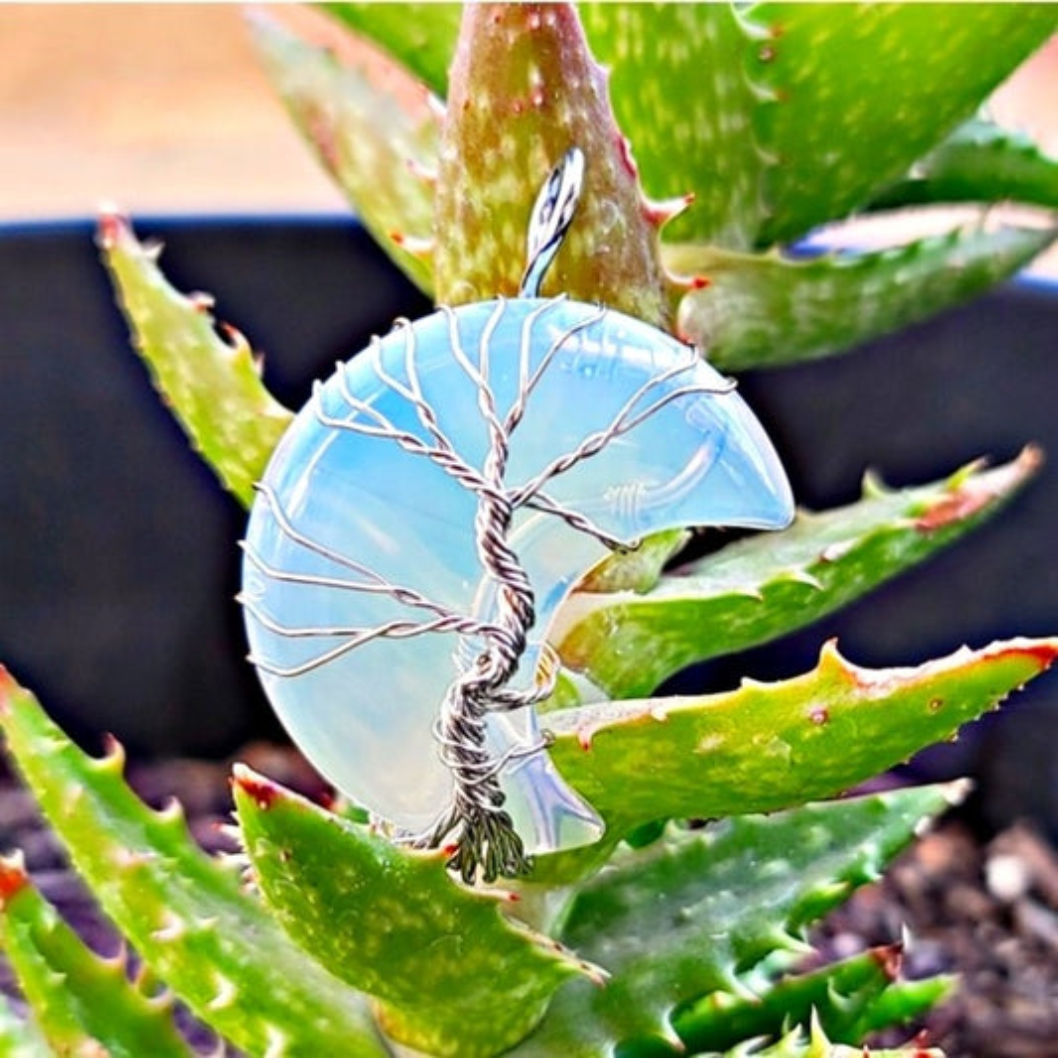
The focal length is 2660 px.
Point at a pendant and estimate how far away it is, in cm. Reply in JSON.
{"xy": [479, 542], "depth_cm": 18.5}
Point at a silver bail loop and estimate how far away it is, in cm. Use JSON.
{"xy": [552, 219], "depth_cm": 20.0}
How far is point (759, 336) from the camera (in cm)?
25.1
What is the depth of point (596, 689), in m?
0.216
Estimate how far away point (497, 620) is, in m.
0.188
